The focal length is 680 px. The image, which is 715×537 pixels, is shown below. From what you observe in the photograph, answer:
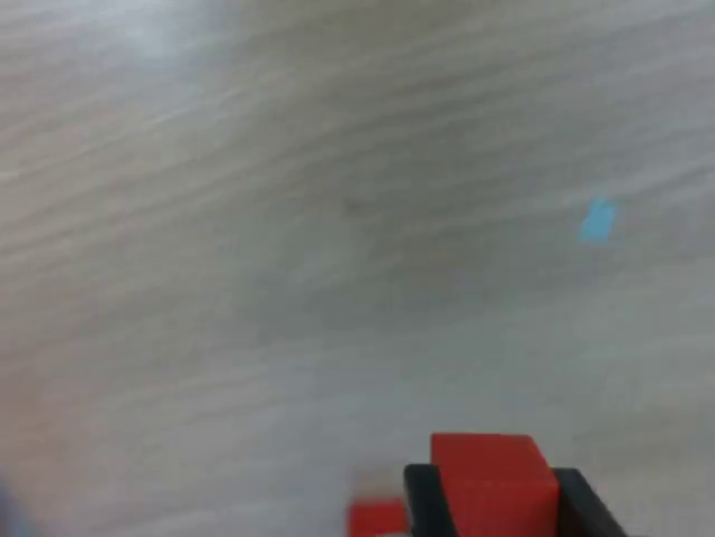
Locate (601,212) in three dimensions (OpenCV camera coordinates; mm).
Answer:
(88, -21, 245)

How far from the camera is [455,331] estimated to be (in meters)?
0.263

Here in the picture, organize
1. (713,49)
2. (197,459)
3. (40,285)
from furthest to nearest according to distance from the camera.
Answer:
(197,459) > (40,285) > (713,49)

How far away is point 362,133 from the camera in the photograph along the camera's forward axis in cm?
24.0

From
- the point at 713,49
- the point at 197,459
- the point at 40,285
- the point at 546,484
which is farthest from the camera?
the point at 197,459

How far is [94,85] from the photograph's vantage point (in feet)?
0.783

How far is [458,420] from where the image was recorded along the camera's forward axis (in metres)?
0.275

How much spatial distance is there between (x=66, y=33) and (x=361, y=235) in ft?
0.400

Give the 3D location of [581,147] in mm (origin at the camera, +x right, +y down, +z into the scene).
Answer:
(78, -43, 238)

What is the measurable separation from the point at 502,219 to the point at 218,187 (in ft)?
0.340

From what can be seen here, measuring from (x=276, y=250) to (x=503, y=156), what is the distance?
0.089 metres

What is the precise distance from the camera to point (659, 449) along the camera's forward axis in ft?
0.904

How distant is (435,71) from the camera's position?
232mm

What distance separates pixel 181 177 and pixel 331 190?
54 millimetres

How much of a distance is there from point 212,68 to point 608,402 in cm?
19.4

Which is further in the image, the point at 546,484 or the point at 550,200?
the point at 550,200

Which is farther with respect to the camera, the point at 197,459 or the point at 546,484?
the point at 197,459

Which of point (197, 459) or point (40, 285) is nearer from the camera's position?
point (40, 285)

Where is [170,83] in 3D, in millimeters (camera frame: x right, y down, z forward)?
(-64, -65, 237)

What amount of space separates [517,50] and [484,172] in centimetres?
4.2

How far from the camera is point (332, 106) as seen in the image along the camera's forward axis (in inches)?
9.35

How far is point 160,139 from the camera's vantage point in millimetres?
244

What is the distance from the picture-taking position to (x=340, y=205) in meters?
0.249
